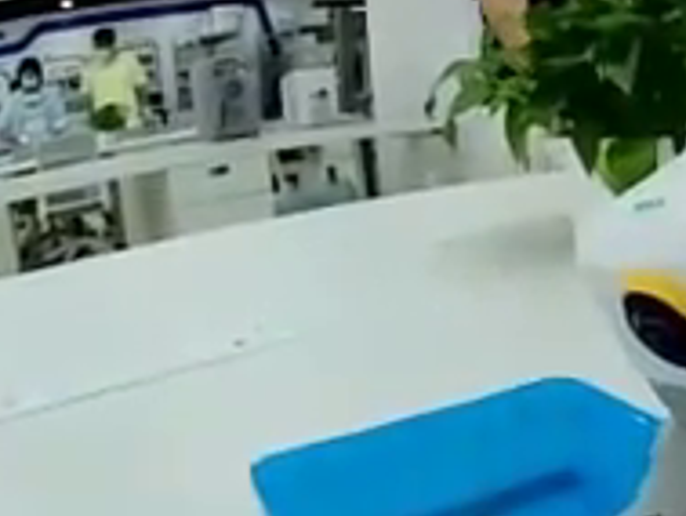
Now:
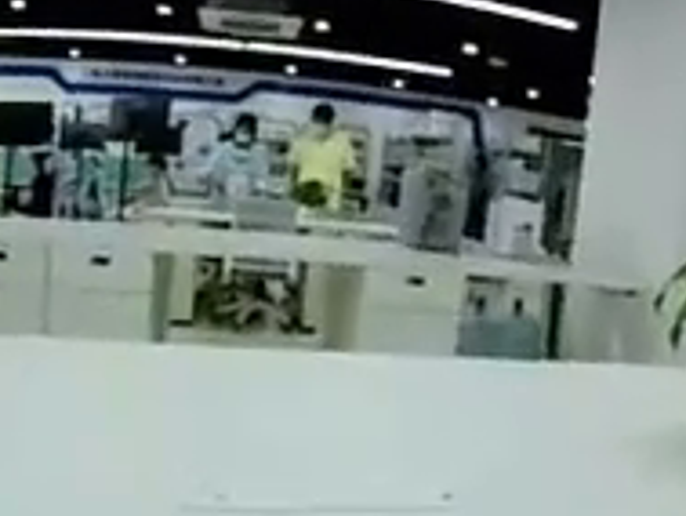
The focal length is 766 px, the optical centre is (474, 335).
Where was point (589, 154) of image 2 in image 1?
[369, 8]
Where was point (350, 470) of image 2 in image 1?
[143, 346]
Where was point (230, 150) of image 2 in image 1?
[21, 98]
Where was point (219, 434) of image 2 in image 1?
[16, 350]
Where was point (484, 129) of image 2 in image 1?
[269, 13]
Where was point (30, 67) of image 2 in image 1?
out of view
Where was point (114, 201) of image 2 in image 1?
out of view
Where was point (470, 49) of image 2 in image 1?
out of view
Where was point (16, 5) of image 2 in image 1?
out of view
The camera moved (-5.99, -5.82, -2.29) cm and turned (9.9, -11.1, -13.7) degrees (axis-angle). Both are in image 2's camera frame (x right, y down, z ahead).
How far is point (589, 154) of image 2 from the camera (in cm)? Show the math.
Same point in image 1: (369, 8)
Lens distortion: too large to triangulate
Depth ≈ 385.8 cm
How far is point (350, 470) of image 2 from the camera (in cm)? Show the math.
Same point in image 1: (143, 346)
Lens distortion: too large to triangulate
Depth ≈ 69.5 cm
